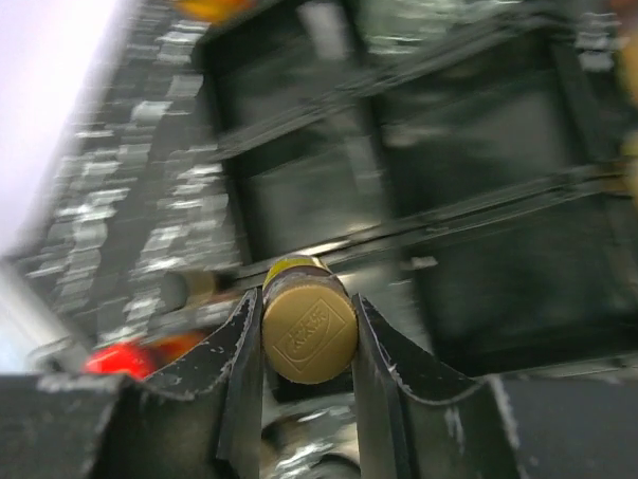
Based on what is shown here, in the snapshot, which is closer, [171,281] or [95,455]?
[95,455]

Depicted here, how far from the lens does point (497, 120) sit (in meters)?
0.358

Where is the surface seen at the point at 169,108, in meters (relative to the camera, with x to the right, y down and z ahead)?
(-0.179, -0.157, 0.497)

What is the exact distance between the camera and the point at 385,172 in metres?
0.390

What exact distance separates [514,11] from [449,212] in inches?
5.67

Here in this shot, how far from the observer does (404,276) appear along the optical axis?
13.37 inches

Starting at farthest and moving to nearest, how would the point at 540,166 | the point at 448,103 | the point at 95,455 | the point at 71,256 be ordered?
1. the point at 71,256
2. the point at 448,103
3. the point at 540,166
4. the point at 95,455

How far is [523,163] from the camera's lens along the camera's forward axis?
0.349 meters

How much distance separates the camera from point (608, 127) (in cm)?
31.5

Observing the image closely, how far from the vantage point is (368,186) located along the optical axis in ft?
1.031

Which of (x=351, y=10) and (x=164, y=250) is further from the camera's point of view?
(x=164, y=250)

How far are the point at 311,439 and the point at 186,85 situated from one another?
418 millimetres

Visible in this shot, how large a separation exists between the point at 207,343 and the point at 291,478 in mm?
394

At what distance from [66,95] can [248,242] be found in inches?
14.30

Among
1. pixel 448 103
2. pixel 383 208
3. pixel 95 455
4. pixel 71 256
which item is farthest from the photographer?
pixel 71 256

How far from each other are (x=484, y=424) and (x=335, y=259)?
0.968ft

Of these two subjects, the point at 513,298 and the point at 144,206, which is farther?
the point at 144,206

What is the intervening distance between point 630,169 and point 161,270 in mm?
462

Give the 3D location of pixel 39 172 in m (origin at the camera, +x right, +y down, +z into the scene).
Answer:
(-0.396, -0.094, 0.582)

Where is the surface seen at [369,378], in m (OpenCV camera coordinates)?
(0.009, 0.025, 0.074)

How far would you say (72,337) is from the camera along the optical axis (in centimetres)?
54.5

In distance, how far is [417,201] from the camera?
37.8 centimetres

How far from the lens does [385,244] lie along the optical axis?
309 mm
